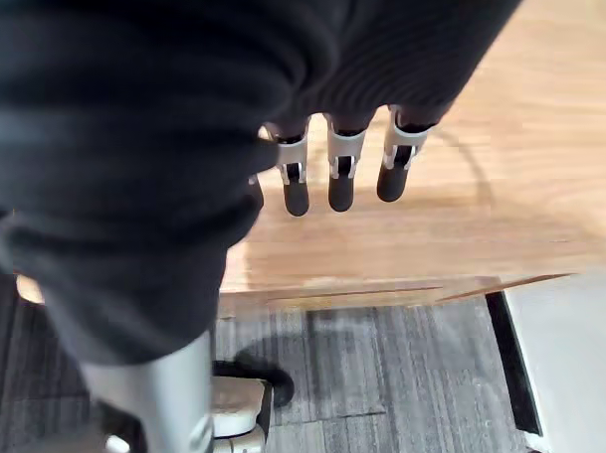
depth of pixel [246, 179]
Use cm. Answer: Looks like 7.4 centimeters.
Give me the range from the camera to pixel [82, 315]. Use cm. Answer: Close to 9.2 centimeters.
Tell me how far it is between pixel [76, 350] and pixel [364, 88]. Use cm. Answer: Around 13.1 centimeters, point to point.
